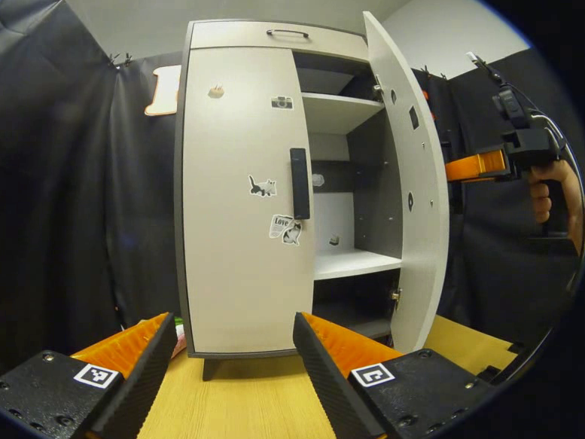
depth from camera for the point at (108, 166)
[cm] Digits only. 69.8
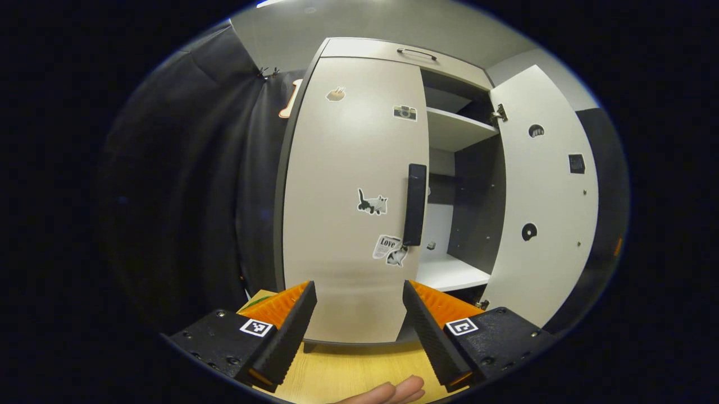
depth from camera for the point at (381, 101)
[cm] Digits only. 29.0
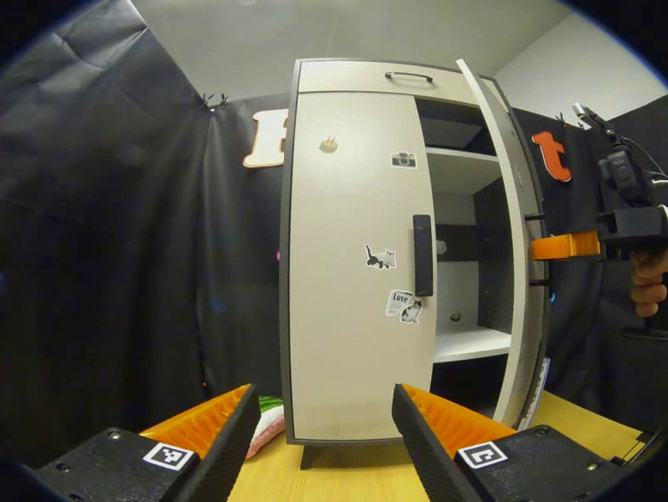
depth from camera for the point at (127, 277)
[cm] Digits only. 52.7
